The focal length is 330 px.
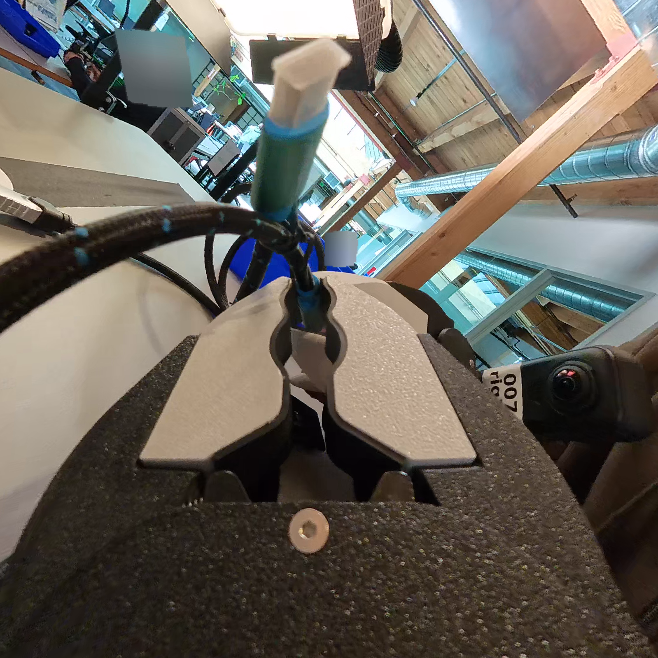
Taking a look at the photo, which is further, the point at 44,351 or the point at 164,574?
the point at 44,351

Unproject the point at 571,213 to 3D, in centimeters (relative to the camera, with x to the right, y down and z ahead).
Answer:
(232.3, -113.7, 327.1)

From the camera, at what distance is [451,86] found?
13.154 ft

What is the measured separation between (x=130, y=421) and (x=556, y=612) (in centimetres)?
7.6

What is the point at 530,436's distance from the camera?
7.2cm

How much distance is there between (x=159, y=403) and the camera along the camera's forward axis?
0.074 metres

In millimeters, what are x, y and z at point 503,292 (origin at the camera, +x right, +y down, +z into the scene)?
(2177, -483, 4300)

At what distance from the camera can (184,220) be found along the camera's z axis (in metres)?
0.061

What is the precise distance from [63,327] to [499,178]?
2.018m

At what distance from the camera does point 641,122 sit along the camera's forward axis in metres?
2.376

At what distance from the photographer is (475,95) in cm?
378.9

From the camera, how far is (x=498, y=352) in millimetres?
4320

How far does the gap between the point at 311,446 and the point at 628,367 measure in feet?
0.683

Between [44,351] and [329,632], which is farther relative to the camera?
[44,351]

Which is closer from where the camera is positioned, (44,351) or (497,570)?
(497,570)

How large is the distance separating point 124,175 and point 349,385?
1.374 feet

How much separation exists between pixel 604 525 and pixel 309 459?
279mm

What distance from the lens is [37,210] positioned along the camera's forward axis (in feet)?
0.593

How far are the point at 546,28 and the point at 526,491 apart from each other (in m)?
2.478

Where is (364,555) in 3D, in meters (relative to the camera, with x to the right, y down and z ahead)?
(0.005, 0.032, 0.050)

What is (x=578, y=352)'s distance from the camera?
0.181 metres
